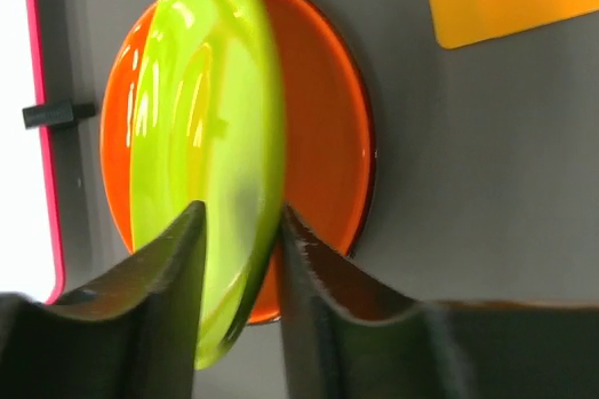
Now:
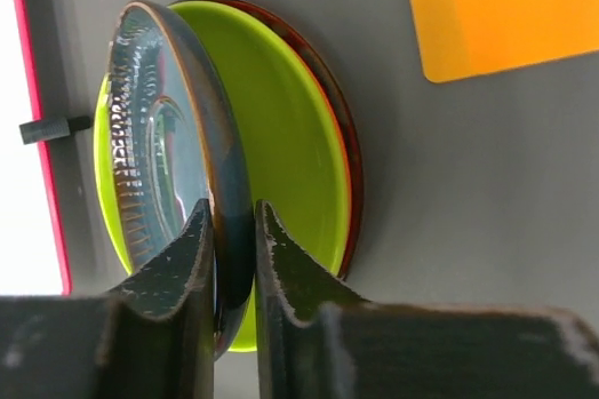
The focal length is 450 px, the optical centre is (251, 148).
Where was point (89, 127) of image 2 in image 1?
[94, 115]
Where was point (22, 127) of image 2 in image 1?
[24, 111]
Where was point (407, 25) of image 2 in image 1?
out of view
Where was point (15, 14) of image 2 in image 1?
[26, 0]
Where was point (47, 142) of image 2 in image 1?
[49, 127]
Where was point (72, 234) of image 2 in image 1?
[68, 228]
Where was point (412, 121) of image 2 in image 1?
[424, 88]
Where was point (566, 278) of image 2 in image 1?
[587, 241]
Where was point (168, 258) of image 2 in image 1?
on the gripper
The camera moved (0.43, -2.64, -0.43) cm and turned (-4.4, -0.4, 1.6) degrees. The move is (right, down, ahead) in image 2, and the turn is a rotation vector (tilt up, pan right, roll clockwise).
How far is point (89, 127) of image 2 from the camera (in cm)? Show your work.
Match in image 1: (94, 115)
Lens distortion: small
With the camera's turn undone = (94, 115) rotated by (4.4, 0.4, -1.6) degrees = (95, 85)
Disparity in y = 85 - 127 = -42 px
Pixels from centre = 85 - 148 = -63 px
Depth = (focal length × move down - pixels from centre × move ahead) / disparity = (450 × (-2.64) - (-63) × (-0.43)) / (-42) = (-1188 - 27.09) / (-42) = -1215.09 / (-42) = 28.9 cm
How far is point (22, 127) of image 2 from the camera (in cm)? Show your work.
Match in image 1: (24, 111)
Lens distortion: small
With the camera's turn undone = (24, 111) rotated by (4.4, 0.4, -1.6) degrees = (25, 82)
Disparity in y = 82 - 127 = -45 px
Pixels from centre = 82 - 148 = -66 px
Depth = (focal length × move down - pixels from centre × move ahead) / disparity = (450 × (-2.64) - (-66) × (-0.43)) / (-45) = (-1188 - 28.38) / (-45) = -1216.38 / (-45) = 27.0 cm
